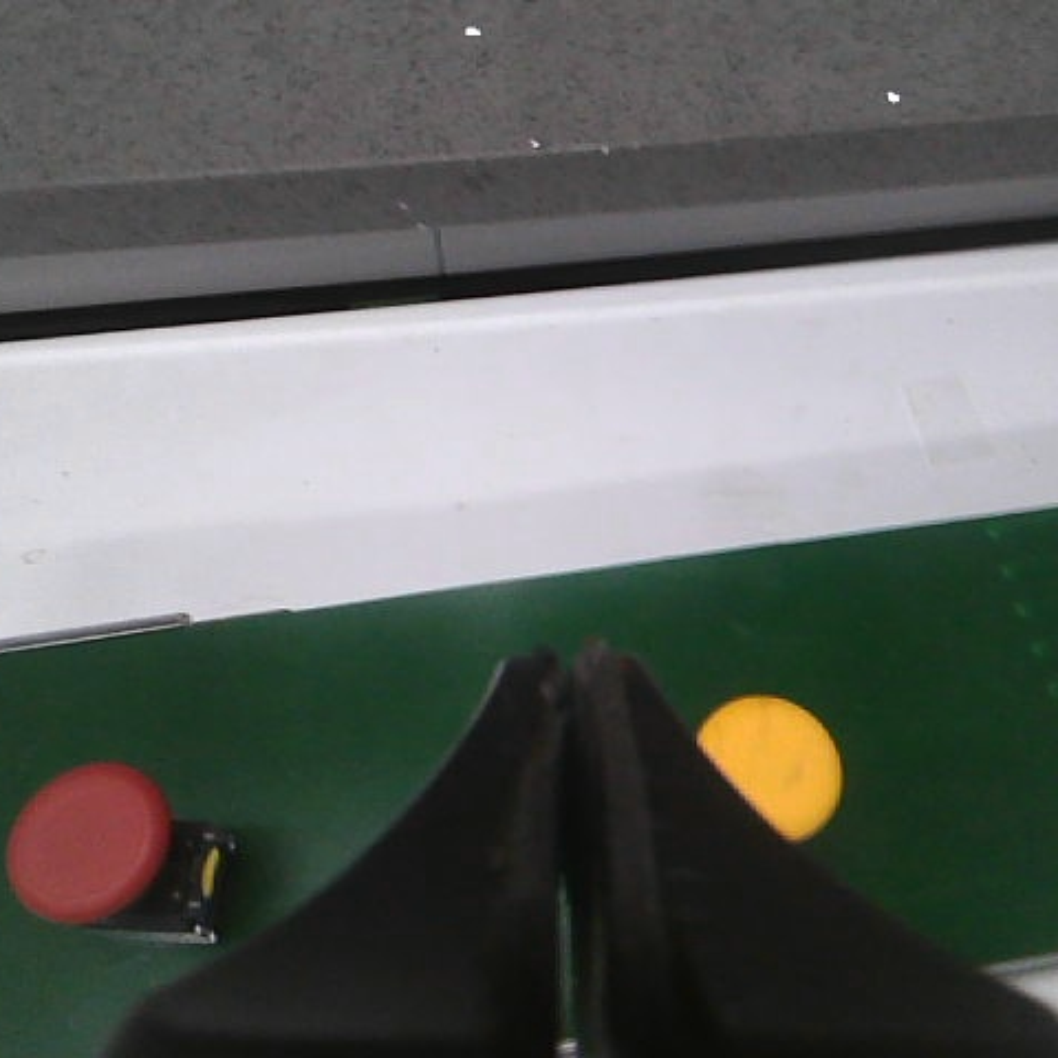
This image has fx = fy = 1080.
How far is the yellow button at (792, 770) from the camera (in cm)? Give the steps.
Physical span ≈ 4.4 cm
Edges: (725, 703), (834, 812)
Apparent span = √((834 − 725)² + (812 − 703)²) = 154 px
Depth = focal length × physical span ÷ apparent span = 1080 × 4.4 ÷ 154 = 30.9 cm
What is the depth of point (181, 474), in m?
0.473
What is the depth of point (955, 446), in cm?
48.5
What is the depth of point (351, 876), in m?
0.074
